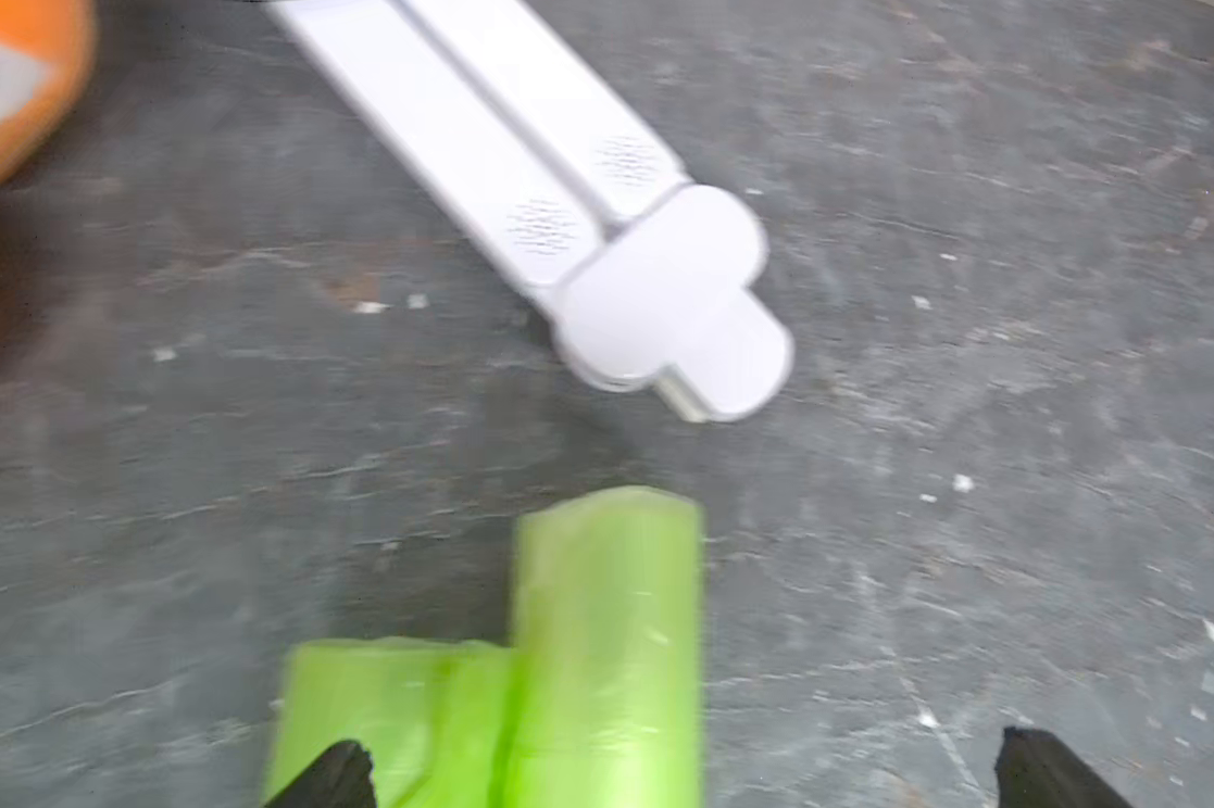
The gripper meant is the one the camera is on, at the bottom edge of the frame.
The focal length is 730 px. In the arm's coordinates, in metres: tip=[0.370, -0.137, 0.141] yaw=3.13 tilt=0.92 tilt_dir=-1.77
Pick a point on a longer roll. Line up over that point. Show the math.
Longer roll: pixel (612, 712)
Spot straight below the gripper: (599, 763)
Error right in the picture ≈ 0.003 m
Error up in the picture ≈ 0.010 m
Picture right, in the arm's axes = (cos(yaw), sin(yaw)) = (cos(3.13), sin(3.13)) = (-1.000, 0.012)
Picture up, in the arm's axes = (-sin(yaw), cos(yaw)) = (-0.012, -1.000)
Move = error right × picture right + error up × picture up = 0.003 × (-1.000, 0.012) + 0.010 × (-0.012, -1.000) = (-0.003, -0.010) m
Goal = tip + move = (0.370, -0.137) + (-0.003, -0.010) = (0.367, -0.147) m
Length of the move = √((-0.003)² + (-0.010)²) = 0.010 m
Already lined up (within 0.02 m)? 0.010 < 0.02, so yes
